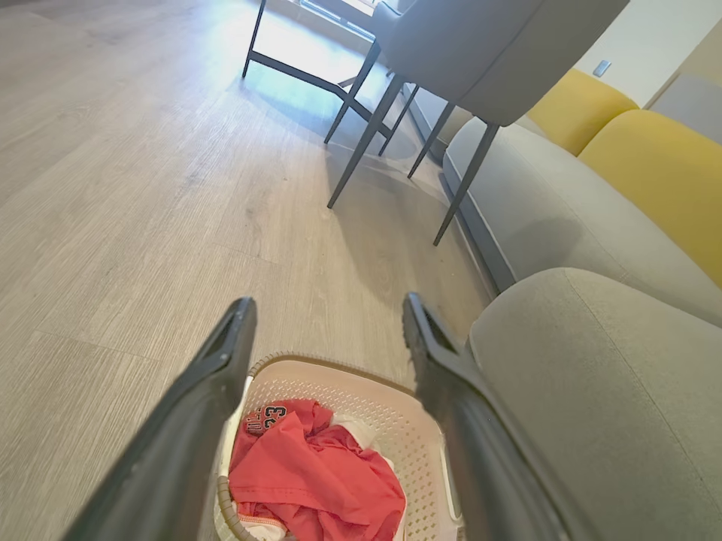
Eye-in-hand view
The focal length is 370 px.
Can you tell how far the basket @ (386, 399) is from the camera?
57.4 centimetres
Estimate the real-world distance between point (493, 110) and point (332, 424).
89.0 centimetres
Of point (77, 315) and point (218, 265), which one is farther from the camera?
point (218, 265)
